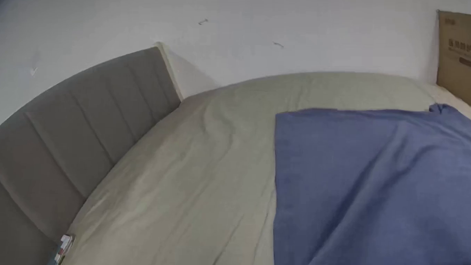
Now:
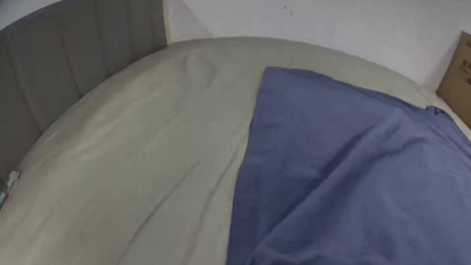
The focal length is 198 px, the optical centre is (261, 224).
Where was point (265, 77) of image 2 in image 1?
[278, 127]
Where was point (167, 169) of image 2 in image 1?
[215, 231]
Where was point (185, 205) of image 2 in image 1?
[236, 260]
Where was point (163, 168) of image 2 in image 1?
[212, 231]
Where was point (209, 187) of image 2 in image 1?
[253, 242]
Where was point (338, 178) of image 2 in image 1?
[356, 213]
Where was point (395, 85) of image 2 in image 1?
[396, 93]
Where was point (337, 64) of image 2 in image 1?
[338, 90]
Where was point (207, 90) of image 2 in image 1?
[231, 149]
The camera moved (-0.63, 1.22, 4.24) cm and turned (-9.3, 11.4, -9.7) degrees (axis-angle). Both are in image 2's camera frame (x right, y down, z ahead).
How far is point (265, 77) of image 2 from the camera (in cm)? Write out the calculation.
Same point in image 1: (278, 127)
Lens distortion: too large to triangulate
Depth ≈ 31.3 cm
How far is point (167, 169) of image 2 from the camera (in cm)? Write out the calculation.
Same point in image 1: (215, 231)
Lens distortion: too large to triangulate
Depth ≈ 18.1 cm
